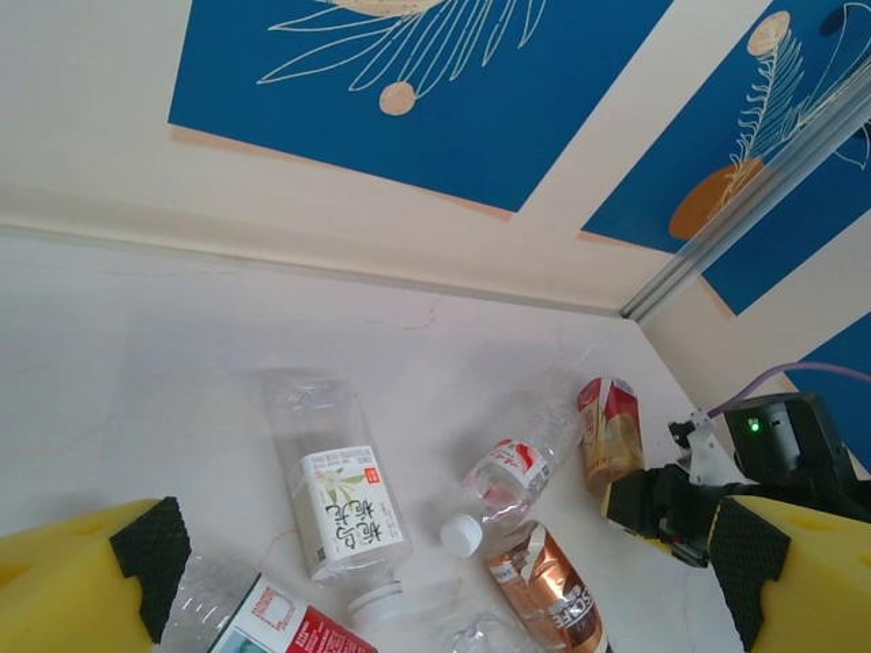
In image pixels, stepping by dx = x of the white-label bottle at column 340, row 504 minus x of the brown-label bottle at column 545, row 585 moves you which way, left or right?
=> Left.
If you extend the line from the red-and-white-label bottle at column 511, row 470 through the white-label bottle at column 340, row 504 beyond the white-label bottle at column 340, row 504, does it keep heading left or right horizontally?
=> Left.
